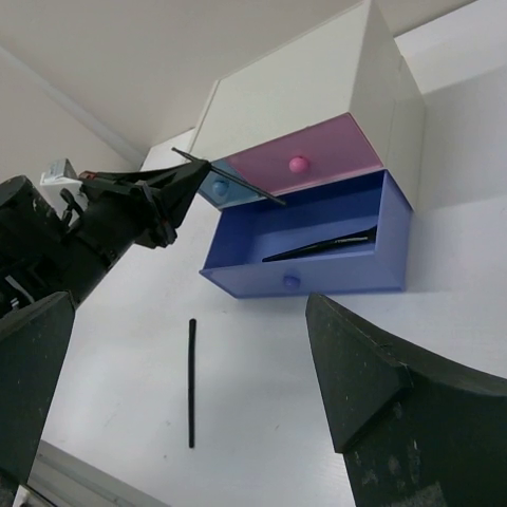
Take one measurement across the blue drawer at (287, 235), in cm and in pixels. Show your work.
Physical size ~ 22.9 cm
Edges: (214, 239), (408, 229)
Size in pixels = sqrt((408 - 214)**2 + (239 - 229)**2) = 194 px
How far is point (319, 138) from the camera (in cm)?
39.0
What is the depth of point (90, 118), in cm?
100.5
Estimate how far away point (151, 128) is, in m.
0.986
